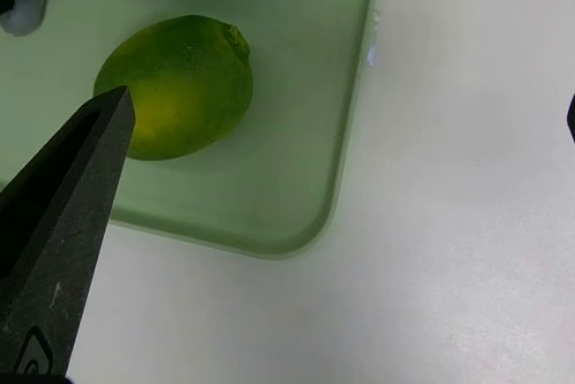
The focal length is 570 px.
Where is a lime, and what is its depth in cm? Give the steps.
Location: (183, 69)
Opposite edges: (149, 27), (211, 143)
Size in the image = √((211 − 149)² + (143 − 27)²) = 132 px
Physical size ≈ 6.2 cm
Distance = focal length × physical size ÷ size in the image = 570 × 6.2 ÷ 132 = 26.8 cm
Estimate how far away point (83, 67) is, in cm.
33.1
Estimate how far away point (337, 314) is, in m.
0.308
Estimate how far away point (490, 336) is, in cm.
29.6
